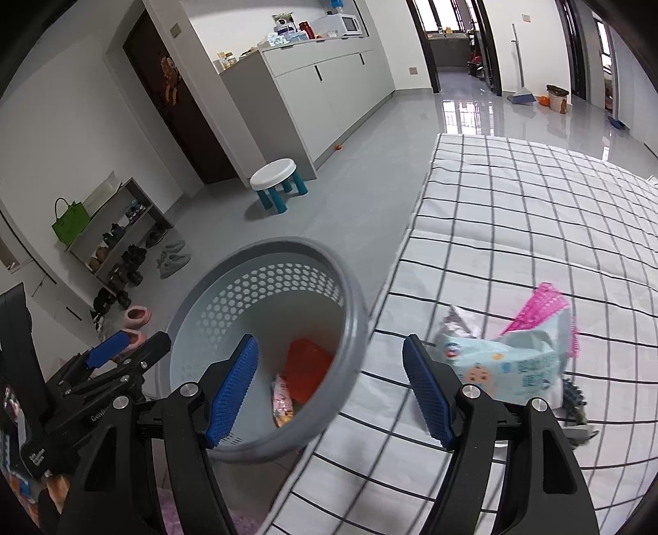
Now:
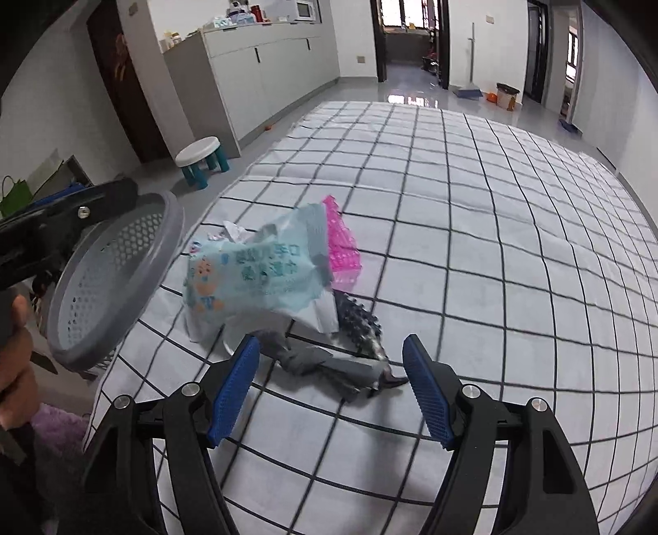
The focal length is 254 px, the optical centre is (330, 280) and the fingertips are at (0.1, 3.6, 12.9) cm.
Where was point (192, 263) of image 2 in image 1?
[458, 369]
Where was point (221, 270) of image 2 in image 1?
[501, 378]
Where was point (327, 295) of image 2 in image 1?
[559, 381]
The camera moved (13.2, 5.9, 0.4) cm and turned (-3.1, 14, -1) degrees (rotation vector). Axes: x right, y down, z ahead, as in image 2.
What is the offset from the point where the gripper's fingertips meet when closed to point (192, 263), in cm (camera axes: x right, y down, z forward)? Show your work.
Match in image 1: (458, 369)
Lens distortion: too large to triangulate
Estimated depth ≈ 14.7 cm
Right of the camera ≈ -9.0 cm
Down from the camera ≈ -1.1 cm
Offset = (right, down, depth) - fingertips = (-9.0, -1.1, 14.7) - (0.1, 3.6, 12.9) = (-9.1, -4.7, 1.8) cm
Between the fingers? no
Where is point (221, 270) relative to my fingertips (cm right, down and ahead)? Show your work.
Match in image 1: (501, 378)
Lens distortion: too large to triangulate
Estimated depth ≈ 13.7 cm
Right of the camera ≈ -6.3 cm
Down from the camera ≈ -0.6 cm
Offset = (right, down, depth) - fingertips = (-6.3, -0.6, 13.7) - (0.1, 3.6, 12.9) = (-6.4, -4.2, 0.8) cm
Between the fingers? no
